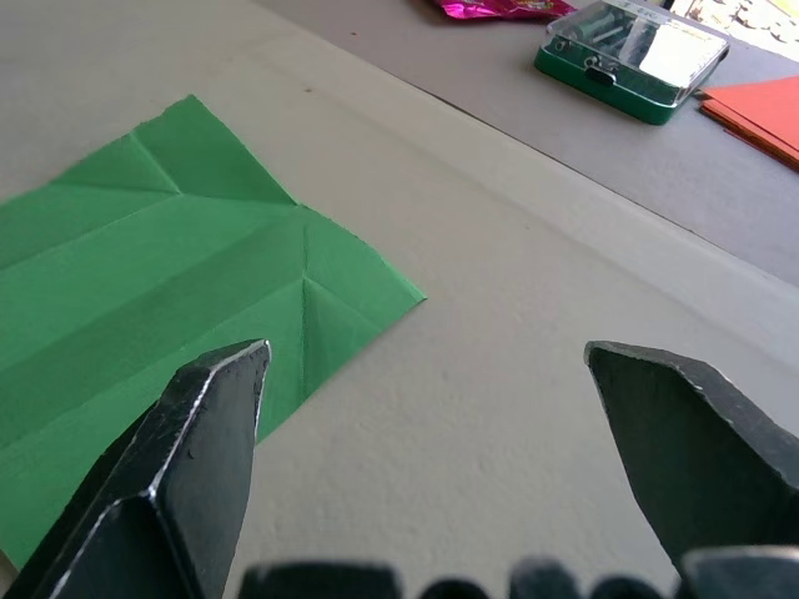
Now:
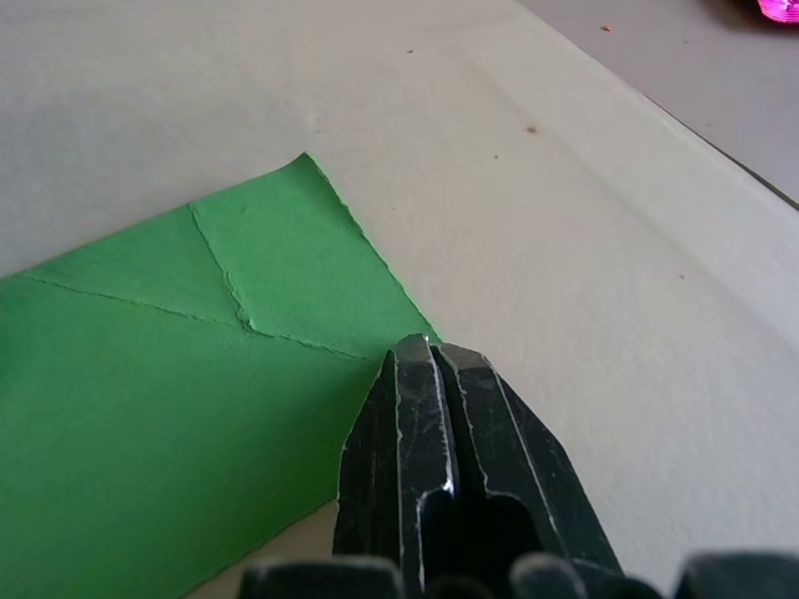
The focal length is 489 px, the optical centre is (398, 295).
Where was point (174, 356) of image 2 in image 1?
[147, 213]
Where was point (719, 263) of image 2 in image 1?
[421, 138]
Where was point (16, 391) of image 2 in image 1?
[73, 234]
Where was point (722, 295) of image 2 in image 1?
[421, 150]
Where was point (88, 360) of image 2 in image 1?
[104, 219]
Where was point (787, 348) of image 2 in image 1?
[452, 165]
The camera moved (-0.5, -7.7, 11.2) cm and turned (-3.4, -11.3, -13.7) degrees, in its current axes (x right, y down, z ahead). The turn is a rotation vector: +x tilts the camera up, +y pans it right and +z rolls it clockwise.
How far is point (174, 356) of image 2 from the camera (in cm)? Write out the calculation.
Match in image 1: (147, 213)
Lens distortion: small
With the camera's turn undone = (147, 213) rotated by (3.4, 11.3, 13.7) degrees = (283, 147)
Disparity in y = 147 − 356 = -209 px
Pixels from centre = 147 − 295 = -148 px
Depth = (focal length × move down − pixels from centre × move ahead) ÷ disparity = (489 × (-7.7) − (-148) × 11.2) ÷ (-209) = (-3765.3 − (-1657.6)) ÷ (-209) = -2107.7 ÷ (-209) = 10.1 cm
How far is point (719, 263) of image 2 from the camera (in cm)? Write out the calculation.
Match in image 1: (421, 138)
Lens distortion: small
With the camera's turn undone = (421, 138) rotated by (3.4, 11.3, 13.7) degrees = (563, 121)
Disparity in x = 563 − 719 = -156 px
Pixels from centre = 563 − 398 = 165 px
Depth = (focal length × move right − pixels from centre × move ahead) ÷ disparity = (489 × (-0.5) − 165 × 11.2) ÷ (-156) = (-244.5 − 1848) ÷ (-156) = -2092.5 ÷ (-156) = 13.4 cm
